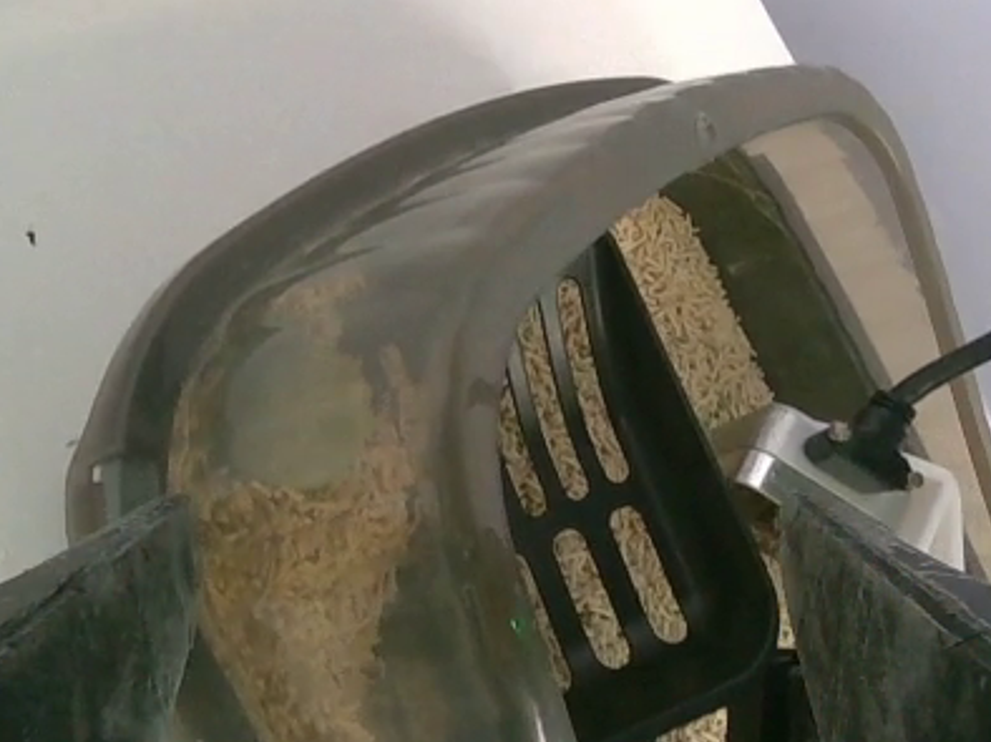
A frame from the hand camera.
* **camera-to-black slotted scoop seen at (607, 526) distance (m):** 0.241
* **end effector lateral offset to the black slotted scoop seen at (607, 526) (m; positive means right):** +0.028
